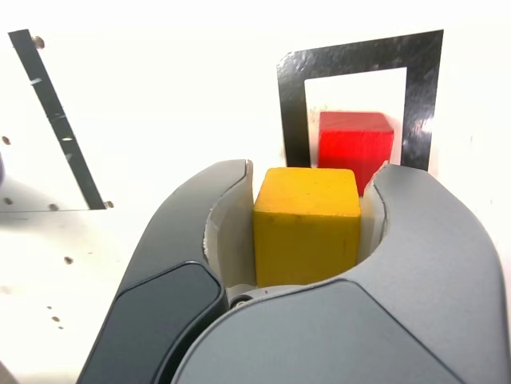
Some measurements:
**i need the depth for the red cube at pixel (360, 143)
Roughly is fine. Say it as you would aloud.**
one hundred seventy-two millimetres

